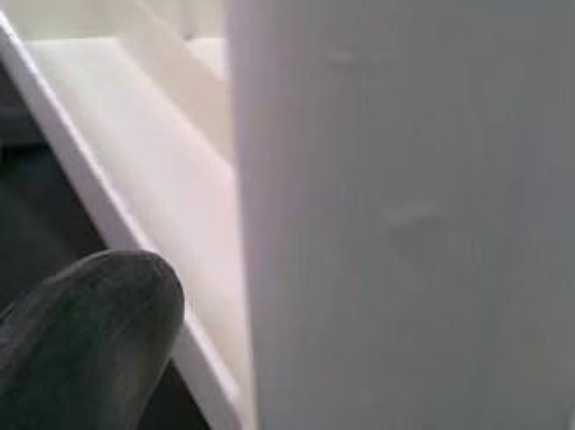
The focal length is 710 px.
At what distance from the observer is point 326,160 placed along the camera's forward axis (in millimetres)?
54

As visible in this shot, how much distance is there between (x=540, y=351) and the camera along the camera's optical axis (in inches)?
2.36

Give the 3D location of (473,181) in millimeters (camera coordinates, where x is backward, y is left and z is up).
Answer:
(-51, -14, 2)

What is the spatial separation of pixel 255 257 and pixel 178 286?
0.136 feet

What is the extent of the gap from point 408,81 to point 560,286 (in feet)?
0.071

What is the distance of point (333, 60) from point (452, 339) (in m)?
0.025

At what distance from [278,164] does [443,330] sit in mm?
19

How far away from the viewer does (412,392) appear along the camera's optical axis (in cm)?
6.1

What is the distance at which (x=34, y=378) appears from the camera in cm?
6.7

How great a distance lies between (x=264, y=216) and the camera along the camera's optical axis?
0.062 m

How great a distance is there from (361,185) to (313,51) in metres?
0.011

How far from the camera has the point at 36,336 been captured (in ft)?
0.232

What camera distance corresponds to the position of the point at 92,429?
0.236ft

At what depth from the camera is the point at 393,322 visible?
0.058m

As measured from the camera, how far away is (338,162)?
0.054 meters

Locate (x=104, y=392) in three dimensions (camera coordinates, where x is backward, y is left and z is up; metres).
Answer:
(-0.075, 0.019, -0.018)

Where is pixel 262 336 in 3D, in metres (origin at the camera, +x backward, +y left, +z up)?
(-0.071, 0.002, -0.012)
